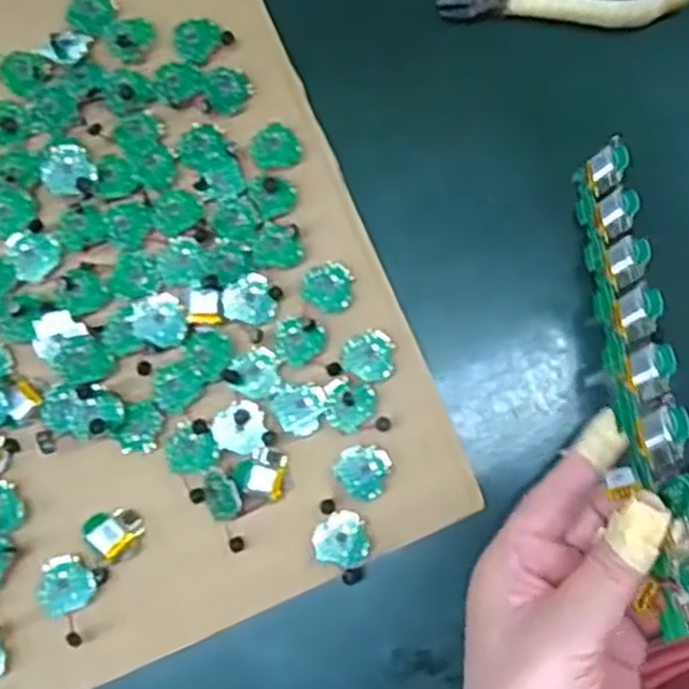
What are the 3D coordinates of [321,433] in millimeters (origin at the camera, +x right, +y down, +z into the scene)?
(-9, 42, 374)

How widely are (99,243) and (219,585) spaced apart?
17.2cm

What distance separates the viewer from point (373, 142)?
0.403 meters

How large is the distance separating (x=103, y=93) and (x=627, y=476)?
31.0cm

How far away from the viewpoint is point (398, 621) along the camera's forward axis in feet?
1.200

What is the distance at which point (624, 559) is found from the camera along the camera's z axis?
27.7 centimetres

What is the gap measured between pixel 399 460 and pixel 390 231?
0.114m

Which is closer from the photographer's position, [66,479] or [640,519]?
[640,519]

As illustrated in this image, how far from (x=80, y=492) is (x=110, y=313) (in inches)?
3.32

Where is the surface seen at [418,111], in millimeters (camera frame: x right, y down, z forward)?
(40, -122, 406)

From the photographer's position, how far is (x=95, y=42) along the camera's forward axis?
416 mm

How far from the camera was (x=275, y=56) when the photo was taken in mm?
411

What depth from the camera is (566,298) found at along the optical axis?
0.385m

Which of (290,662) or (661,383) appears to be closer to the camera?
(661,383)

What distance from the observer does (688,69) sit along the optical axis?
1.298 ft

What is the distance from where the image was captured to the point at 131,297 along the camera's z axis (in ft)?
1.292

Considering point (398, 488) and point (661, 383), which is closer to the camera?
point (661, 383)

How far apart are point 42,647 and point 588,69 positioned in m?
0.387

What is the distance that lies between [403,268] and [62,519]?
19.7 cm

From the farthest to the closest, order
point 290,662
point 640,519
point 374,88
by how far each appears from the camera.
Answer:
point 374,88 > point 290,662 > point 640,519

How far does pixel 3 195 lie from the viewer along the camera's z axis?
1.335ft

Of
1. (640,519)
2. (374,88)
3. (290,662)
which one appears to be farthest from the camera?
(374,88)

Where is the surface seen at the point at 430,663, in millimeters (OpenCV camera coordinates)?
(40, 146, 359)
